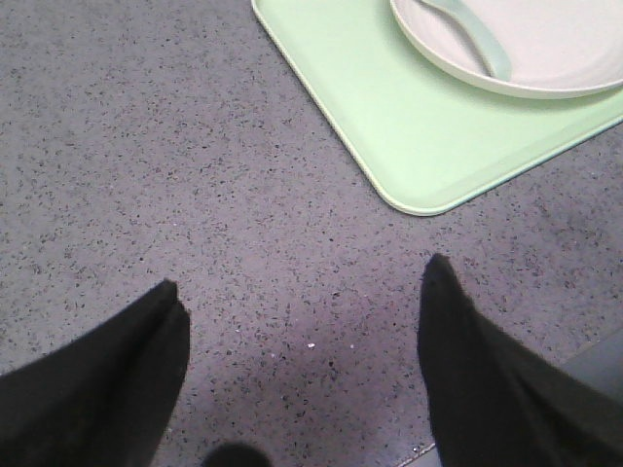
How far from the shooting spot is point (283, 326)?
0.289 metres

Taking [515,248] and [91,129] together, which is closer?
[515,248]

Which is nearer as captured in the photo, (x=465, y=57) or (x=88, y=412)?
(x=88, y=412)

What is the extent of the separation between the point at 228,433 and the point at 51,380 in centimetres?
21.5

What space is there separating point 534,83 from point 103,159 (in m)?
0.329

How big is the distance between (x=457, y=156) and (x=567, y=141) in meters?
0.080

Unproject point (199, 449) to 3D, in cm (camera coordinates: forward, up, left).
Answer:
(25.8, -12.8, 6.1)

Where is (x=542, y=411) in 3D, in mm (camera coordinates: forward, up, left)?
(71, -29, -34)

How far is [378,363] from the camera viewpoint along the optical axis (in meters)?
0.278

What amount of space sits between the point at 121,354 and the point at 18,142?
34.5 centimetres

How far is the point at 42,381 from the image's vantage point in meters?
0.070

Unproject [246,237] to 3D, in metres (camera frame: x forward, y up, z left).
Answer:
(0.318, -0.017, 0.044)

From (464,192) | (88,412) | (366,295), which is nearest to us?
(88,412)

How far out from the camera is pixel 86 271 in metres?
0.309

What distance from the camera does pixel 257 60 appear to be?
39.5 cm

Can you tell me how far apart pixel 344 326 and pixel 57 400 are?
0.234m

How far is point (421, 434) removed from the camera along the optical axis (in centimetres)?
25.9

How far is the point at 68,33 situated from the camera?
16.34 inches

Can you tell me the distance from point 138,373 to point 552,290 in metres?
0.277

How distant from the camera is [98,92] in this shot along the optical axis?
38.2 cm

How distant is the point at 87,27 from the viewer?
1.371 feet

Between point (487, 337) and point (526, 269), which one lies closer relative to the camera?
point (487, 337)

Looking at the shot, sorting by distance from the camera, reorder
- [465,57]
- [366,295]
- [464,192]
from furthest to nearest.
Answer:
[465,57], [464,192], [366,295]
